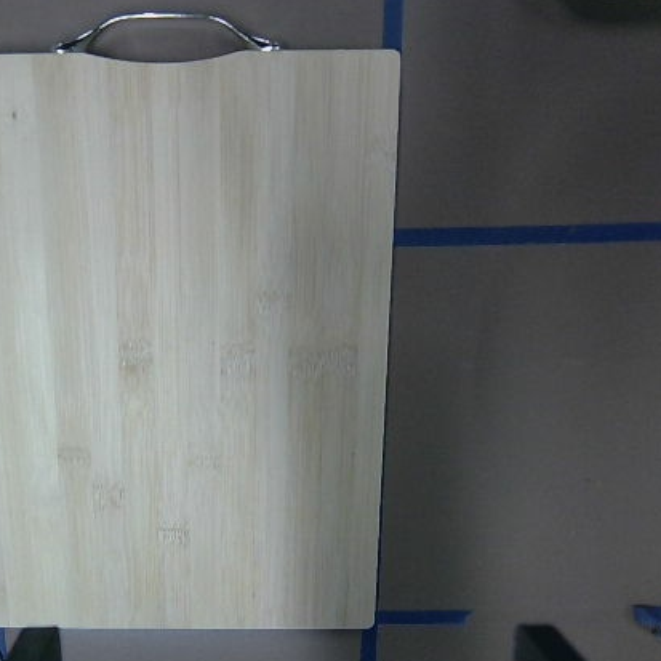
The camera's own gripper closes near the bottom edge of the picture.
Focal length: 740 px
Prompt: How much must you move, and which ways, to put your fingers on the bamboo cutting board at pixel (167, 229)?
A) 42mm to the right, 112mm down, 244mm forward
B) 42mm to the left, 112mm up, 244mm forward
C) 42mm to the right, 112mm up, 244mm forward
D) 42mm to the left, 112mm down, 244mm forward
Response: B)

